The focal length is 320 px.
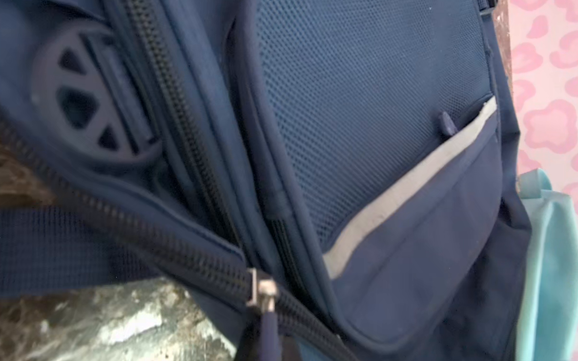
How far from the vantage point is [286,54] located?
10.0cm

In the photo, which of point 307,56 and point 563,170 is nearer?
point 307,56

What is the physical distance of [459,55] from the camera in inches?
8.62

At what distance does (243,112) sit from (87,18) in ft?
0.14

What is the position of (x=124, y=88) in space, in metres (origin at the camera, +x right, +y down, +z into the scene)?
(-0.041, -0.021, 0.075)

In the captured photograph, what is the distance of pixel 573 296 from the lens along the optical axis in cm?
42.7

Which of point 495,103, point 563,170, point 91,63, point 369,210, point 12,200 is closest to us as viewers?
point 91,63

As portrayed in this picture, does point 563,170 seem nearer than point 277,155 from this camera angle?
No

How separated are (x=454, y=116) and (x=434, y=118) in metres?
0.03

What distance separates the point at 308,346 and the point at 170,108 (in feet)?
0.25

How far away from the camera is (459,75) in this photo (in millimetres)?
218

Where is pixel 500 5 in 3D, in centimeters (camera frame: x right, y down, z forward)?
(35.9, -28.0, 56.2)

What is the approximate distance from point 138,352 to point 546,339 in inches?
20.44

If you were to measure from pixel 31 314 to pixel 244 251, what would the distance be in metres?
0.07

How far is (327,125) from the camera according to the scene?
0.12m

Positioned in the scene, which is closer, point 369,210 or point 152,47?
point 152,47

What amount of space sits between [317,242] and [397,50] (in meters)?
0.10

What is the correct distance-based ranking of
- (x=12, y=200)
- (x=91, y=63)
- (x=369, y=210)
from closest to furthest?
(x=91, y=63)
(x=12, y=200)
(x=369, y=210)

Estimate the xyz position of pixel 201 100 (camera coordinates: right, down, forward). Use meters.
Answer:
(-0.024, -0.020, 0.083)

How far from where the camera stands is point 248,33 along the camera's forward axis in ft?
0.29

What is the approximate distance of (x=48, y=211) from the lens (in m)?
0.10

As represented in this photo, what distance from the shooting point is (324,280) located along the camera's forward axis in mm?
108

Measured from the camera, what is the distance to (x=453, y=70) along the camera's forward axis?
0.21 meters
